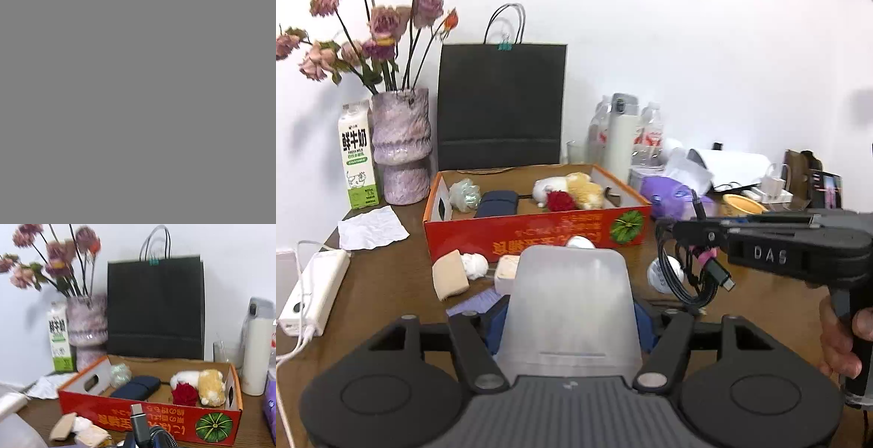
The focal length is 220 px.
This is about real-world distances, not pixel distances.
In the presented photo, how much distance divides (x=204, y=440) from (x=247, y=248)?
0.503 meters

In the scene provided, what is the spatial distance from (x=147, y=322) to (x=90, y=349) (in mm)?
193

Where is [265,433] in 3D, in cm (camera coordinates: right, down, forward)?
(23.1, 16.3, 31.4)

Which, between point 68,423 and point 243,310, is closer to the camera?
point 68,423

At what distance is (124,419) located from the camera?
343 mm

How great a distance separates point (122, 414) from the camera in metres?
0.342

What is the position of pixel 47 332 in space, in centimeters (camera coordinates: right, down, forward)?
(-35.8, -2.6, 82.5)

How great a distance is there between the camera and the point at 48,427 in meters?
0.373

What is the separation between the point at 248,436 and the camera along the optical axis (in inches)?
12.30

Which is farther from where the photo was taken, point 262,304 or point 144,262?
point 144,262

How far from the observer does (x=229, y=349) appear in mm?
573

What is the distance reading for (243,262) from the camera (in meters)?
0.529

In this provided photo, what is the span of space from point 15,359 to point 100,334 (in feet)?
1.938

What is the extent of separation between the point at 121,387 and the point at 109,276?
0.295 meters

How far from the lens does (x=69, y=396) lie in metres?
0.372

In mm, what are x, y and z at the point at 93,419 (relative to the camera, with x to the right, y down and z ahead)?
(-82, 148, 368)

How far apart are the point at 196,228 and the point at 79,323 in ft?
1.396

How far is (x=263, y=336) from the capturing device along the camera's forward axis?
0.431m

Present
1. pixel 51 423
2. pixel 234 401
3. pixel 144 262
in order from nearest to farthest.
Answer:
1. pixel 234 401
2. pixel 51 423
3. pixel 144 262

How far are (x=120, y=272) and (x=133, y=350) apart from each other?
0.211 metres

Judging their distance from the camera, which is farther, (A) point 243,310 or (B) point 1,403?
(A) point 243,310

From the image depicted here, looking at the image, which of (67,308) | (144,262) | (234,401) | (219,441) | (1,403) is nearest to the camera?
(219,441)

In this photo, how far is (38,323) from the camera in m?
0.831
